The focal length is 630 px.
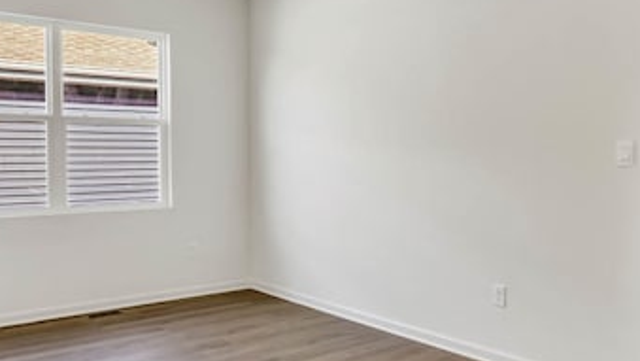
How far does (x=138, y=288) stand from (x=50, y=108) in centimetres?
158

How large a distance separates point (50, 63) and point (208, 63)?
1291 mm

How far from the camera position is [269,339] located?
165 inches

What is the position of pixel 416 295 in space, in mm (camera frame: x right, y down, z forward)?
(635, 754, 4122)

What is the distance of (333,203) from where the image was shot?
485cm

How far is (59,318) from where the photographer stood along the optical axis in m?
4.82

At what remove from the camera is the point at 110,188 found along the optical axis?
511cm

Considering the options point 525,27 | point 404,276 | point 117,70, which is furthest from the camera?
point 117,70

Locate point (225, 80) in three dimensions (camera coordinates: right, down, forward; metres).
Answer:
(-0.84, -0.90, 5.64)

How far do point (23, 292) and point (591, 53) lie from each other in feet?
13.6

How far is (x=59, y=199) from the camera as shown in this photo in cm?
485

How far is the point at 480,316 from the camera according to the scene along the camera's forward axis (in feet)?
12.1

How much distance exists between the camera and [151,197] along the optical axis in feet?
17.5

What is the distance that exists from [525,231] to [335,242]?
69.3 inches

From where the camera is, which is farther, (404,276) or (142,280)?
(142,280)

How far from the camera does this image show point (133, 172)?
5.23m

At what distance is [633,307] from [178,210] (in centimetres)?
368

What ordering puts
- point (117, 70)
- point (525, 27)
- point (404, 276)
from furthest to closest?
1. point (117, 70)
2. point (404, 276)
3. point (525, 27)

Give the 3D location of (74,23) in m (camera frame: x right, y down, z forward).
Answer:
(-1.89, -1.21, 4.88)

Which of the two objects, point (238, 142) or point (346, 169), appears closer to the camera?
point (346, 169)

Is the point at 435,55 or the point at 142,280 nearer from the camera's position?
the point at 435,55

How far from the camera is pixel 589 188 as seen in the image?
309 cm

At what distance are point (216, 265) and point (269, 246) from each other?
0.50 m
